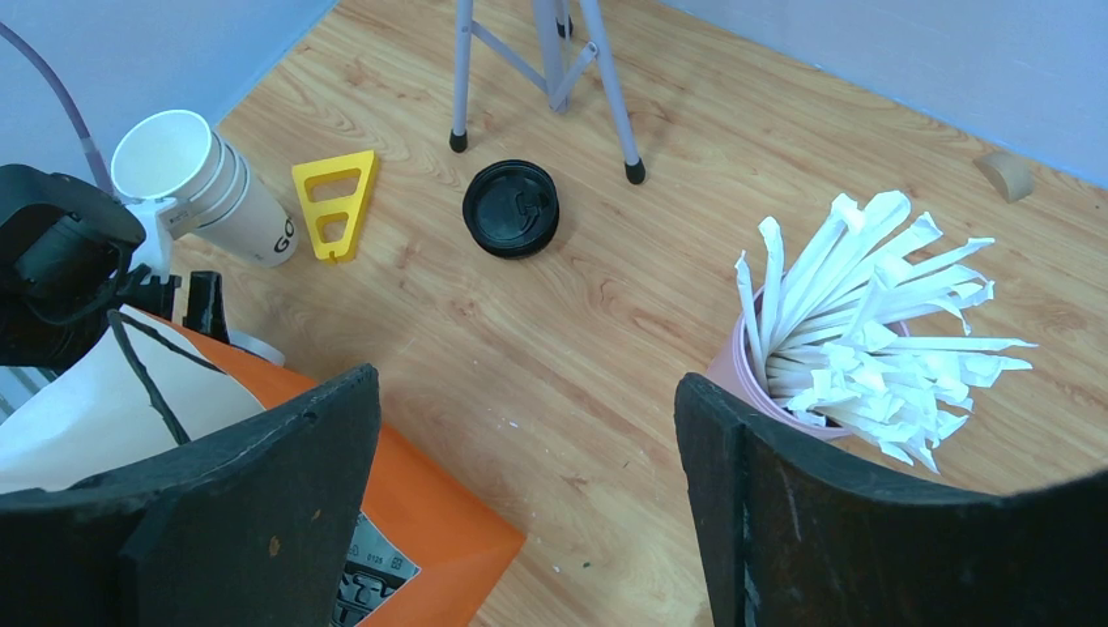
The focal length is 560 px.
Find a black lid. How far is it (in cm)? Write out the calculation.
Position in the image: (510, 205)
Edges: (501, 163), (520, 256)
Apparent size = sqrt((520 - 501)^2 + (256 - 163)^2) = 95 px
True size ≈ 9.6 cm
Depth = focal length * true size / apparent size = 560 * 9.6 / 95 = 56.6 cm
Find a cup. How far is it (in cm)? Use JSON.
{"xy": [167, 150], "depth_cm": 46.2}
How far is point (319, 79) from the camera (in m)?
0.684
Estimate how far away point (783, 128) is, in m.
0.580
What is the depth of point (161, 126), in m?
0.471
